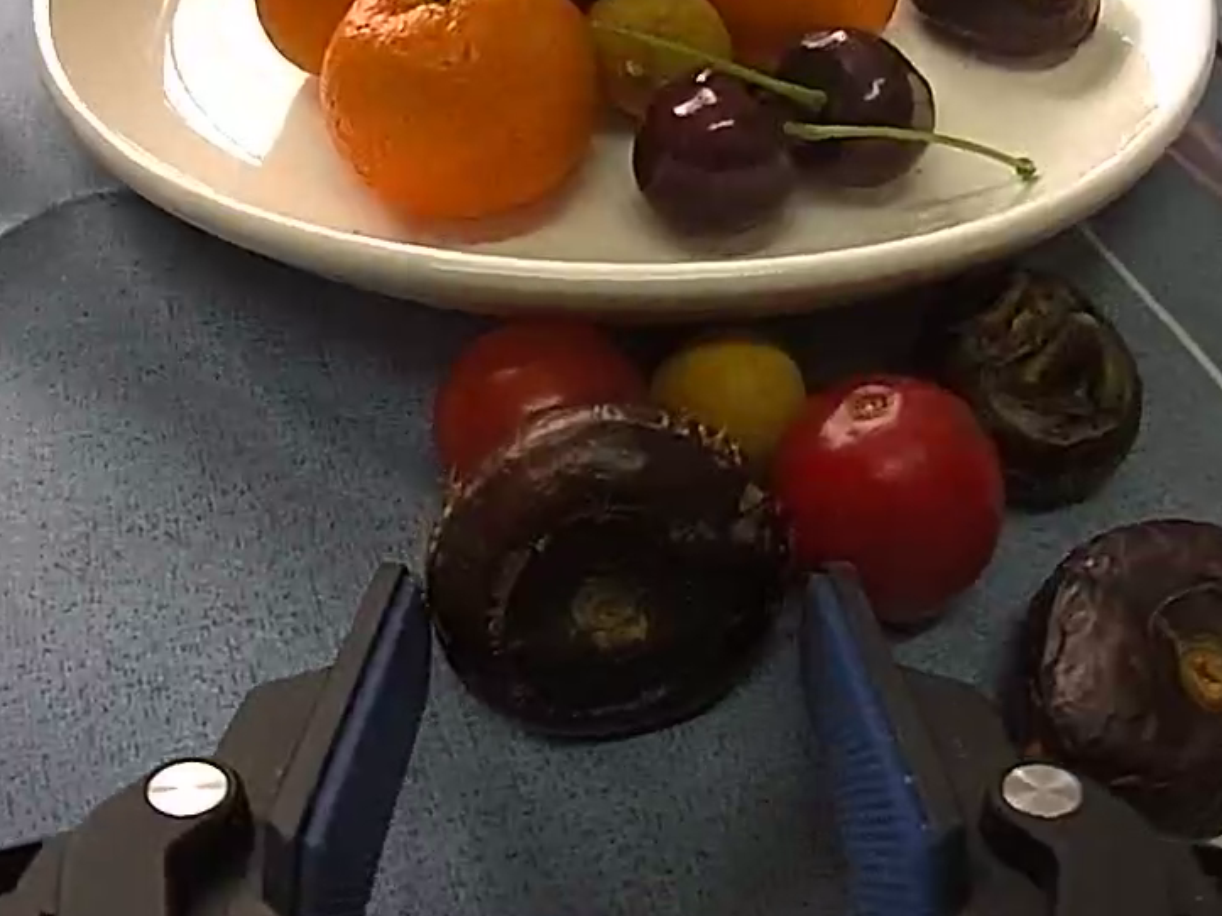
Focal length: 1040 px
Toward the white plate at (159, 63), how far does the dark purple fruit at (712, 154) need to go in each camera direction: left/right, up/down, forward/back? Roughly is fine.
left 109 millimetres, up 28 millimetres and forward 37 millimetres
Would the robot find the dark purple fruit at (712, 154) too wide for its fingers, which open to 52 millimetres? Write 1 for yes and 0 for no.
0
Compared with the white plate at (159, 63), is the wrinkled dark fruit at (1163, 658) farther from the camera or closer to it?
closer
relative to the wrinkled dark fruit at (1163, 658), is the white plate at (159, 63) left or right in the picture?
left
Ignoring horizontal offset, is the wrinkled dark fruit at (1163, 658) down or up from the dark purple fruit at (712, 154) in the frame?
down
